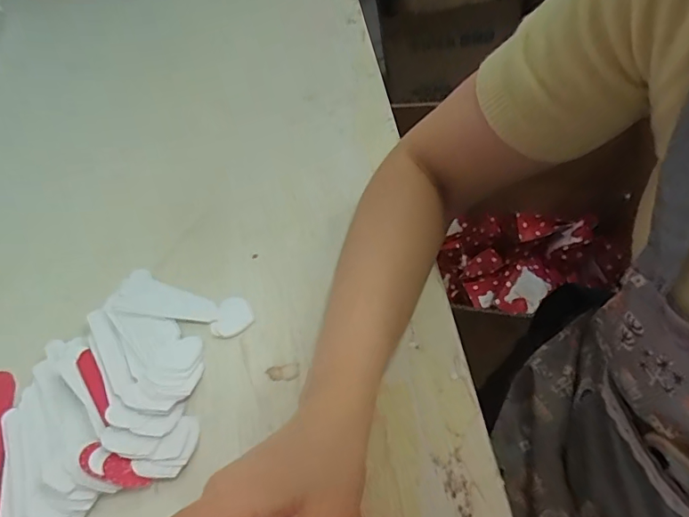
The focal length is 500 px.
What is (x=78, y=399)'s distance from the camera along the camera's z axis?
370mm

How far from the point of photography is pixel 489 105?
11.96 inches

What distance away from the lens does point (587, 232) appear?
1.050m

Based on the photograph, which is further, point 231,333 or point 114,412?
point 231,333

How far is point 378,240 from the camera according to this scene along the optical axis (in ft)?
1.125

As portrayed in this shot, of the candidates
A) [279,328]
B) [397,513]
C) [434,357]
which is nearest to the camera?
[397,513]

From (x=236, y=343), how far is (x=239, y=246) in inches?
3.67

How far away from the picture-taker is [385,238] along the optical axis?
1.131 ft

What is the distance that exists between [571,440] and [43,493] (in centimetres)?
39.1

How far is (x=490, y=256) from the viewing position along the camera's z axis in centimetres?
113.1

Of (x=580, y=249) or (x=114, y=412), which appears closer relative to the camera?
(x=114, y=412)

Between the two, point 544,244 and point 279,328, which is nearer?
point 279,328

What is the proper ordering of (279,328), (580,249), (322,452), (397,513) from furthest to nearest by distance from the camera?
(580,249)
(279,328)
(397,513)
(322,452)

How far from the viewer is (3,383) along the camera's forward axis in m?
0.406

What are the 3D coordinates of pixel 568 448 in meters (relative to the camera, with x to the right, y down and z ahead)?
(0.179, 0.152, 0.400)

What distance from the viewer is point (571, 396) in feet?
1.359

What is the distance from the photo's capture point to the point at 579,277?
1.073m

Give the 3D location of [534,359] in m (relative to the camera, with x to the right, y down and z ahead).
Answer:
(0.176, 0.093, 0.462)

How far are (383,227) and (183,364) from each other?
18.6cm

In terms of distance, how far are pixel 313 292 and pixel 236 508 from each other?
0.220 metres

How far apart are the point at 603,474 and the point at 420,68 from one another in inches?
47.73

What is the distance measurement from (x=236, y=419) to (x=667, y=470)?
0.297 m

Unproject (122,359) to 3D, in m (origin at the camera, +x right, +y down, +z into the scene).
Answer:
(-0.173, 0.079, 0.387)
